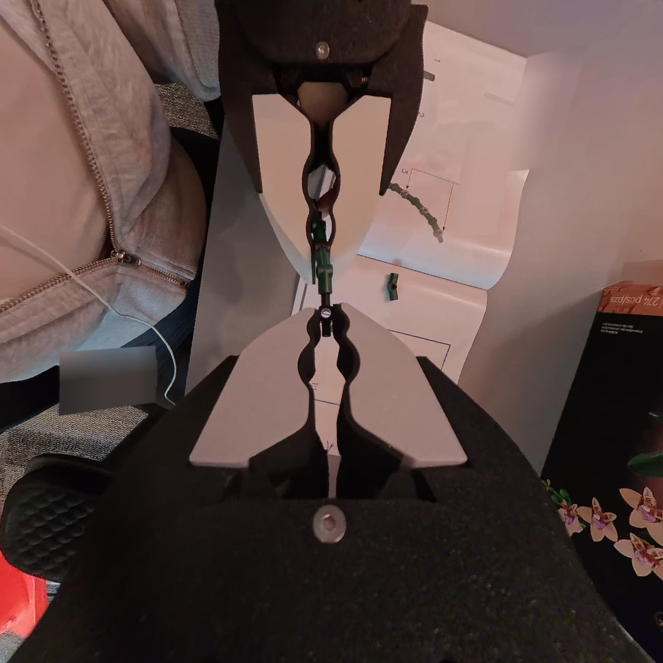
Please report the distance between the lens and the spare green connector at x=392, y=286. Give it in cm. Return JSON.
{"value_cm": 25.4}

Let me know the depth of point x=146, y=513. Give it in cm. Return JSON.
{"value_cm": 5.4}

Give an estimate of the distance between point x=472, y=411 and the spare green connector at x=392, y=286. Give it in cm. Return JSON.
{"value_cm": 19.0}

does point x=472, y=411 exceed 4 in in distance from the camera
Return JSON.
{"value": false}

